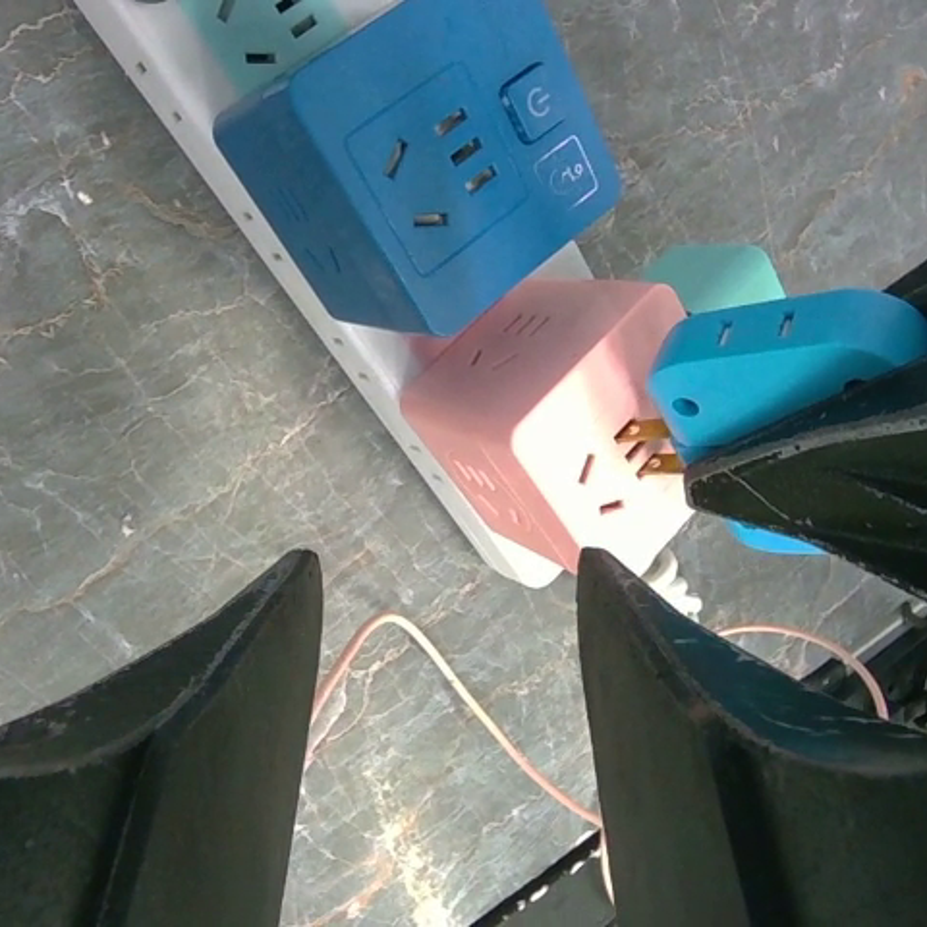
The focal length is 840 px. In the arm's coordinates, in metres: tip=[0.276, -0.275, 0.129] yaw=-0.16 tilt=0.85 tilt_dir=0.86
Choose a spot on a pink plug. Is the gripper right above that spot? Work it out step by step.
Pink plug: pixel (526, 396)
Where the gripper would land: (246, 465)
Error right in the picture ≈ 0.043 m
Error up in the picture ≈ 0.025 m
Picture right, in the arm's axes = (cos(yaw), sin(yaw)) = (cos(-0.16), sin(-0.16)) = (0.987, -0.159)
Picture up, in the arm's axes = (-sin(yaw), cos(yaw)) = (0.159, 0.987)
Move = error right × picture right + error up × picture up = 0.043 × (0.987, -0.159) + 0.025 × (0.159, 0.987) = (0.046, 0.018) m
Target = tip + move = (0.276, -0.275) + (0.046, 0.018) = (0.322, -0.257) m
Distance to move = √(0.046² + 0.018²) = 0.049 m
Lined up (within 0.02 m)? 0.049 ≥ 0.02, so no
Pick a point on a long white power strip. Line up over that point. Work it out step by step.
Long white power strip: pixel (151, 37)
Where the gripper would land: (246, 465)
Error right in the picture ≈ -0.027 m
Error up in the picture ≈ 0.107 m
Picture right, in the arm's axes = (cos(yaw), sin(yaw)) = (cos(-0.16), sin(-0.16)) = (0.987, -0.159)
Picture up, in the arm's axes = (-sin(yaw), cos(yaw)) = (0.159, 0.987)
Move = error right × picture right + error up × picture up = -0.027 × (0.987, -0.159) + 0.107 × (0.159, 0.987) = (-0.010, 0.110) m
Target = tip + move = (0.276, -0.275) + (-0.010, 0.110) = (0.266, -0.165) m
Distance to move = √((-0.010)² + 0.110²) = 0.110 m
Lined up already (within 0.02 m)? 0.110 ≥ 0.02, so no
